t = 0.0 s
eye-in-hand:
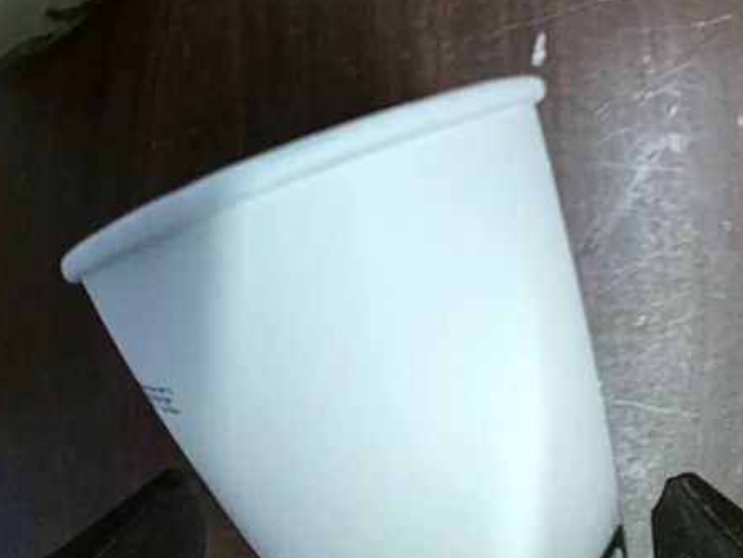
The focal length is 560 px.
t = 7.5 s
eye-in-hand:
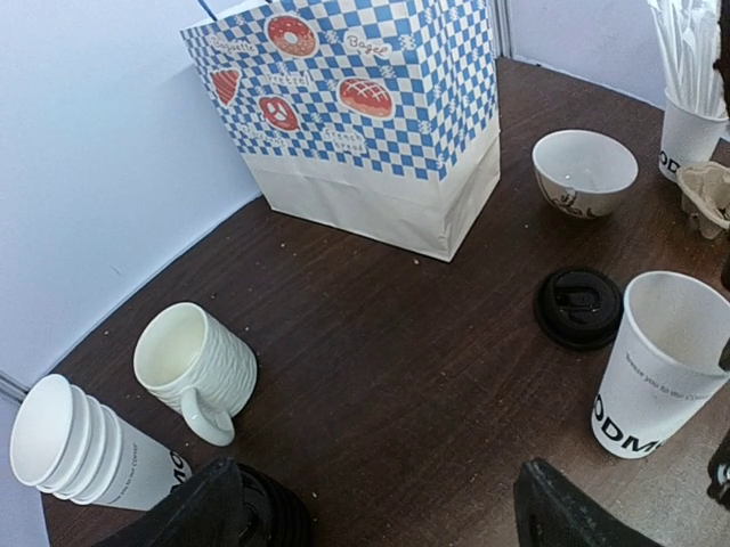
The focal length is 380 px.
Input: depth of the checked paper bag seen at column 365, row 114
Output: approx. 30.2 centimetres
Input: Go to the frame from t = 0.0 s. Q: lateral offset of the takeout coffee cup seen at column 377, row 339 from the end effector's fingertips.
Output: left by 0.6 centimetres
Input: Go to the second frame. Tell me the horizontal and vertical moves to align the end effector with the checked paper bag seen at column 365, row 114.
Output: left by 1.2 centimetres; up by 9.3 centimetres
